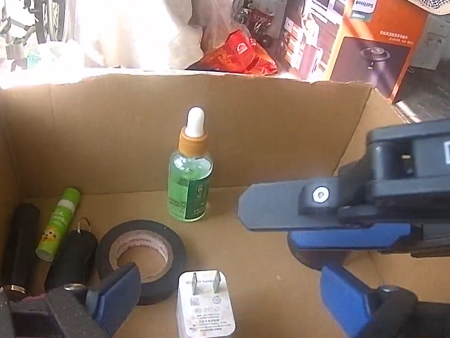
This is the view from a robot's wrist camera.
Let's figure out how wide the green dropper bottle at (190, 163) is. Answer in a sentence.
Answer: Edge to edge, the green dropper bottle at (190, 163) spans 3.5 centimetres.
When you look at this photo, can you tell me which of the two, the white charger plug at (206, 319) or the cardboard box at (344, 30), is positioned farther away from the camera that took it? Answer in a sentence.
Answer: Given the white charger plug at (206, 319) and the cardboard box at (344, 30), the farther one from the lens is the cardboard box.
